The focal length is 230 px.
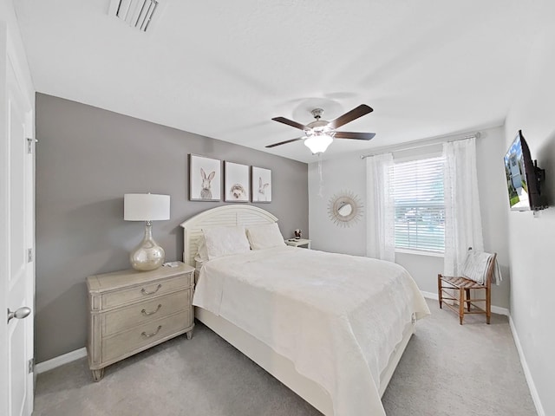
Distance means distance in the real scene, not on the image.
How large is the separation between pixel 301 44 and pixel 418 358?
9.46ft

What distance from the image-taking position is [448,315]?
10.0ft

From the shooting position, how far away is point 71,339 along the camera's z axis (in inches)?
87.9

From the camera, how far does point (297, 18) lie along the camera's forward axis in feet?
4.46

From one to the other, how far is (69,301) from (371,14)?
3417 mm

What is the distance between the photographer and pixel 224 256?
2914 millimetres

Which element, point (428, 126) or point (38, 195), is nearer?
point (38, 195)

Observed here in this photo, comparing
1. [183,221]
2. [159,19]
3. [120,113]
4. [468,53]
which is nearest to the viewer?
[159,19]

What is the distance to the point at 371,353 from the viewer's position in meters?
1.45

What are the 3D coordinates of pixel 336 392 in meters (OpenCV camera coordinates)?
(0.34, 1.06, 1.31)

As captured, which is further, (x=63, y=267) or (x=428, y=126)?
(x=428, y=126)

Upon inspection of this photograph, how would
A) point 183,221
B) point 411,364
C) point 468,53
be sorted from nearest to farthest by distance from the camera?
point 468,53 < point 411,364 < point 183,221

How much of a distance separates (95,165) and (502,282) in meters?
5.18

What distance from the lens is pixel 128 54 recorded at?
5.43 feet

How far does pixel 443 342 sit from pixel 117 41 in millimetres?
3913

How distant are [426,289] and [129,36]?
4706 mm

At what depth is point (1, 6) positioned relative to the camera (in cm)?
100

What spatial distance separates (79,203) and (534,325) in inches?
163

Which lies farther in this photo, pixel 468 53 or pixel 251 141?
pixel 251 141

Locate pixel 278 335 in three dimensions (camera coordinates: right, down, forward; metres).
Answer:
(0.01, 0.95, 1.69)

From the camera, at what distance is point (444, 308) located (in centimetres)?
323

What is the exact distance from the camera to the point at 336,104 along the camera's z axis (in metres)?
2.38

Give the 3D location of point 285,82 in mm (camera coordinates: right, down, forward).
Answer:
(73, -1105, 2012)
